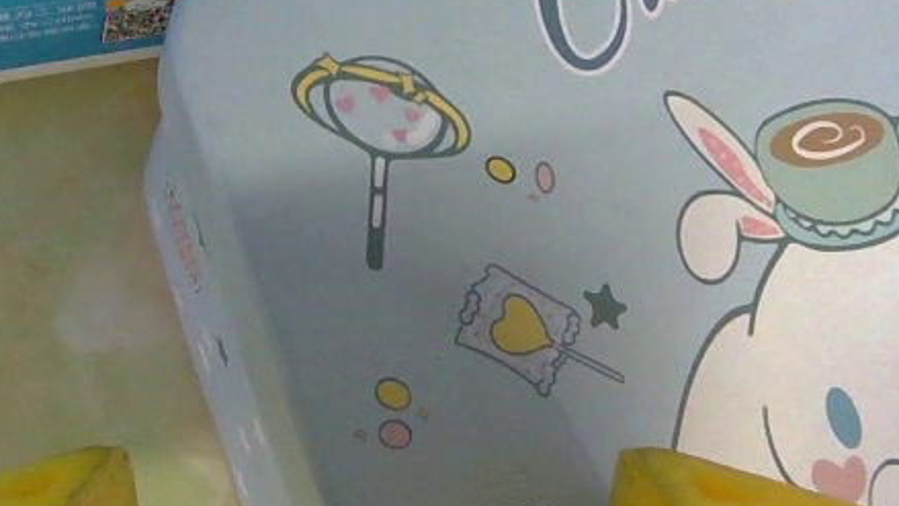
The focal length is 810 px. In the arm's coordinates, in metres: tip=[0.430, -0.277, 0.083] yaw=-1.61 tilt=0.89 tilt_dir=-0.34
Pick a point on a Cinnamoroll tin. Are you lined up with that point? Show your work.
Cinnamoroll tin: pixel (527, 209)
Where the gripper would land if it went straight down: (371, 437)
Gap right in the image ≈ 0.016 m
Gap up in the image ≈ 0.027 m
Image right, in the arm's axes = (cos(yaw), sin(yaw)) = (cos(-1.61), sin(-1.61)) = (-0.039, -0.999)
Image up, in the arm's axes = (-sin(yaw), cos(yaw)) = (0.999, -0.039)
Move = gap right × image right + gap up × image up = 0.016 × (-0.039, -0.999) + 0.027 × (0.999, -0.039) = (0.026, -0.017) m
Goal = tip + move = (0.430, -0.277) + (0.026, -0.017) = (0.456, -0.294) m
Distance to move = √(0.026² + (-0.017)²) = 0.031 m
Lined up (within 0.02 m)? 0.031 ≥ 0.02, so no
